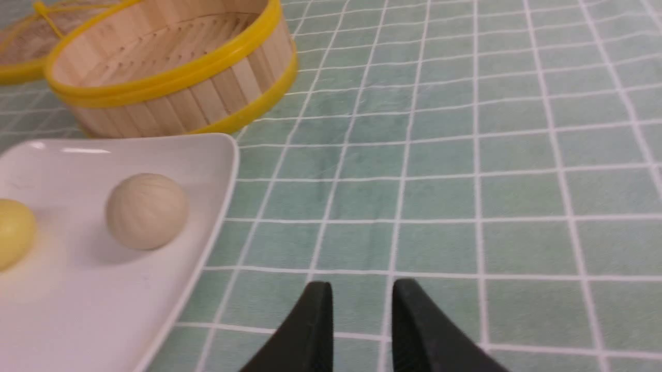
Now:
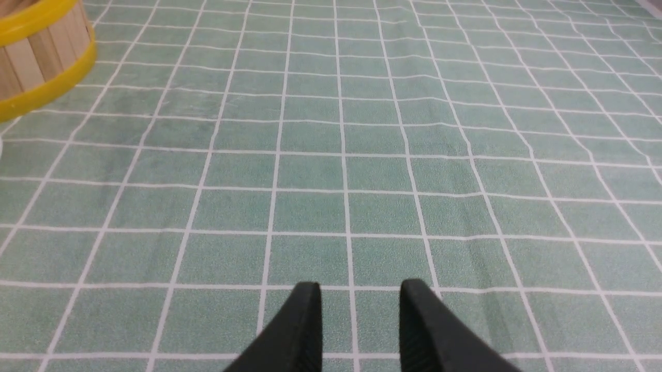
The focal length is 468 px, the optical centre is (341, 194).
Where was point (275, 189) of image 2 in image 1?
[478, 174]
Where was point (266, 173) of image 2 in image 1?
[466, 158]
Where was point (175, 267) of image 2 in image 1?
[391, 256]
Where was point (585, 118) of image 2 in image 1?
out of view
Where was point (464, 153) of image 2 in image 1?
out of view
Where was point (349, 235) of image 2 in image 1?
[572, 218]
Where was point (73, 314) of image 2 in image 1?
hidden
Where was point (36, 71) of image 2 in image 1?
[255, 86]
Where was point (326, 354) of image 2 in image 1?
[561, 348]
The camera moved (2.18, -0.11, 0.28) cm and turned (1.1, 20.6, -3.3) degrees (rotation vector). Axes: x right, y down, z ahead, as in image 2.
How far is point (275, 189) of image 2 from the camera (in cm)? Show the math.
In image 1: (478, 174)
Lens distortion: small
With the camera's turn undone = (478, 174) rotated by (-1.1, -20.6, 3.3) degrees = (307, 187)
Shift in x = 307 - 275 = 32 px
Pixels from centre = 307 - 341 = -34 px
Depth = (focal length * move right - pixels from centre * move ahead) / shift = (468 * 2.18 - (-34) * 0.28) / 32 = (1020.24 - (-9.52)) / 32 = 1029.76 / 32 = 32.2 cm
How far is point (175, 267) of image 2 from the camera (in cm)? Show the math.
In image 1: (391, 256)
Lens distortion: small
With the camera's turn undone = (391, 256) rotated by (-1.1, -20.6, 3.3) degrees = (216, 265)
Shift in x = 216 - 175 = 41 px
Pixels from centre = 216 - 341 = -125 px
Depth = (focal length * move right - pixels from centre * move ahead) / shift = (468 * 2.18 - (-125) * 0.28) / 41 = (1020.24 - (-35)) / 41 = 1055.24 / 41 = 25.7 cm
